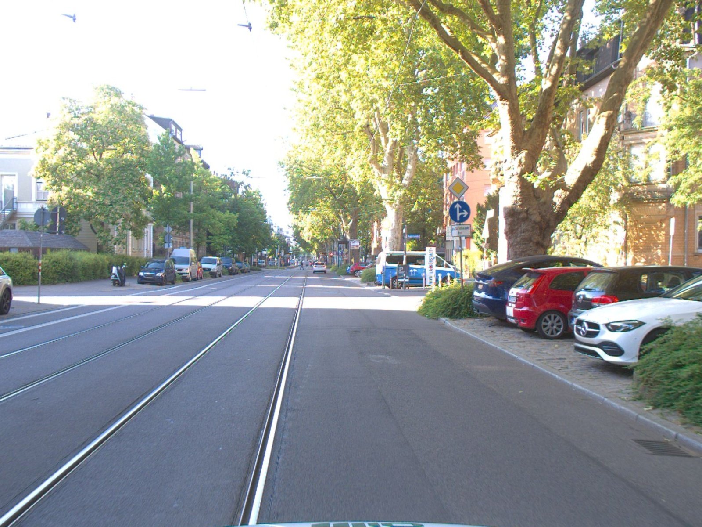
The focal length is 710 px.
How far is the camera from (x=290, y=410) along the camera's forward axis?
23.9 ft

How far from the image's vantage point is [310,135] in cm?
4914

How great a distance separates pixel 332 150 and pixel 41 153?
2223cm

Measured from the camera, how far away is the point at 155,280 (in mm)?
43852

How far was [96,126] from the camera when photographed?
50.4 metres

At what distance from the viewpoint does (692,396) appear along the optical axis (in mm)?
7457

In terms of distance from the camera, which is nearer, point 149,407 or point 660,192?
point 149,407

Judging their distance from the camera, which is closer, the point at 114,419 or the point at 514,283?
the point at 114,419

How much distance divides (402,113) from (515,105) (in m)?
22.6

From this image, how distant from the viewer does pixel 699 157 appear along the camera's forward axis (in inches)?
1013

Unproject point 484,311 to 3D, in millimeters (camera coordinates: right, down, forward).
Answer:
(3192, 1090, 17074)

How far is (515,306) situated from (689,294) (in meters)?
5.05

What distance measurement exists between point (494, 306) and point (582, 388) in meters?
7.48

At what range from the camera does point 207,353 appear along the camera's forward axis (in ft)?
38.7

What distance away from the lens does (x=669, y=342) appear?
8316 mm

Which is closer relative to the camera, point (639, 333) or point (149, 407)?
point (149, 407)

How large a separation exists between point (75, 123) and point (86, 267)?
472 inches

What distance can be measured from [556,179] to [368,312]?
6324 mm

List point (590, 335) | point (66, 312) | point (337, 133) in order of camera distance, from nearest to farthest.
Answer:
point (590, 335)
point (66, 312)
point (337, 133)

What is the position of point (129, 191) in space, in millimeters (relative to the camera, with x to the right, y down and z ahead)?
(-16374, -5058, 51934)

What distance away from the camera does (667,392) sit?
313 inches

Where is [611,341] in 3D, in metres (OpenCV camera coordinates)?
(3.54, 1.01, 9.76)

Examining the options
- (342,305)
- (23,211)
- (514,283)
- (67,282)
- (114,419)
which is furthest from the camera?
(23,211)
